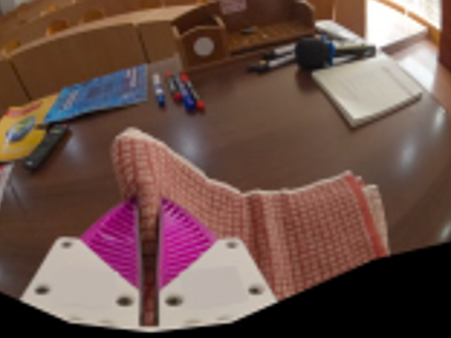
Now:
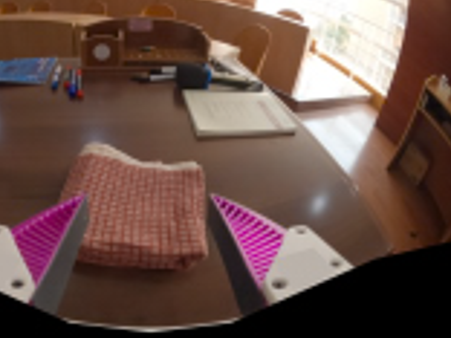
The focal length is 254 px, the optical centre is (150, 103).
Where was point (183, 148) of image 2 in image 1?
[348, 147]
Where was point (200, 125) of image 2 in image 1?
[353, 112]
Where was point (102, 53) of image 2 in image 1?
[205, 47]
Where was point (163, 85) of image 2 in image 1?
[283, 70]
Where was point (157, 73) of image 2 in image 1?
[273, 57]
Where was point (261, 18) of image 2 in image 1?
out of view
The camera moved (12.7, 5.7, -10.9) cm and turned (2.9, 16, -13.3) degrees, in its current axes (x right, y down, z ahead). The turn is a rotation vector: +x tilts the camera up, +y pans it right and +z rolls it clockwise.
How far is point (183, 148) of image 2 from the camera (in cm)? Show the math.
In image 1: (348, 147)
Lens distortion: too large to triangulate
Estimated depth: about 47.4 cm
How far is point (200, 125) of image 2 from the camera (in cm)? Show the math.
In image 1: (353, 112)
Lens distortion: too large to triangulate
Estimated depth: about 52.5 cm
